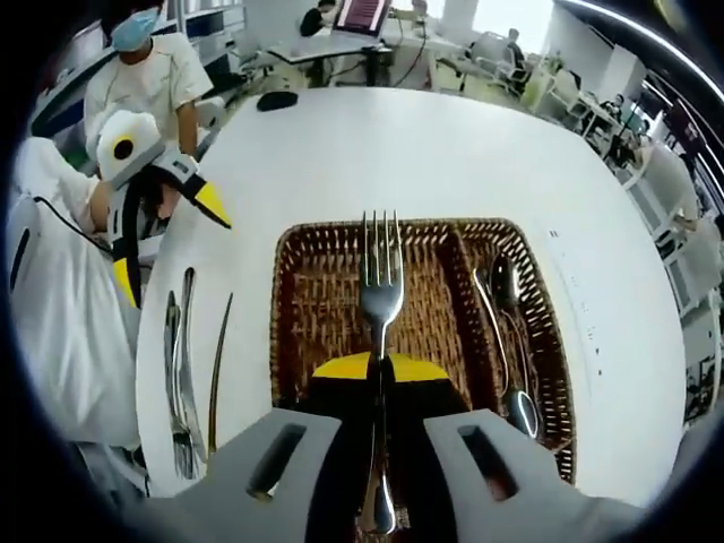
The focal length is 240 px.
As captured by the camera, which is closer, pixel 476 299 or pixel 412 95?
pixel 476 299

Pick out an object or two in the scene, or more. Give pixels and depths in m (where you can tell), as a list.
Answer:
- silver fork (381, 277): 0.152 m
- masked person (147, 74)
- loose cutlery (187, 373): 0.167 m

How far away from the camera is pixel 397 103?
0.474 metres

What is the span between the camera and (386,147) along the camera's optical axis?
370 millimetres

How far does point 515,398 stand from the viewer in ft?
0.546

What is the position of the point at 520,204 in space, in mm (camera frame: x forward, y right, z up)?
(332, 235, 80)

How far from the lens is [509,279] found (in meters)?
0.219

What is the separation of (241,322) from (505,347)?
0.873ft

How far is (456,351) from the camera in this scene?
20.2 cm

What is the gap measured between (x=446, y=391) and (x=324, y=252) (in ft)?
0.630

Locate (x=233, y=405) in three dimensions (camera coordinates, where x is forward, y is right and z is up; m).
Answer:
(0.163, -0.134, -0.144)

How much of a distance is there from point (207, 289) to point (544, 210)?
0.505 metres

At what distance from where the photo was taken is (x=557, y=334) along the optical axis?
172mm

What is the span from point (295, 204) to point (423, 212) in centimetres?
16.4

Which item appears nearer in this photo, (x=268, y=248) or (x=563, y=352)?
(x=563, y=352)

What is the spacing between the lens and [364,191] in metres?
0.310

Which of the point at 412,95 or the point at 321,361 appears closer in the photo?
the point at 321,361

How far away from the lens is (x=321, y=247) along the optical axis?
0.233 m
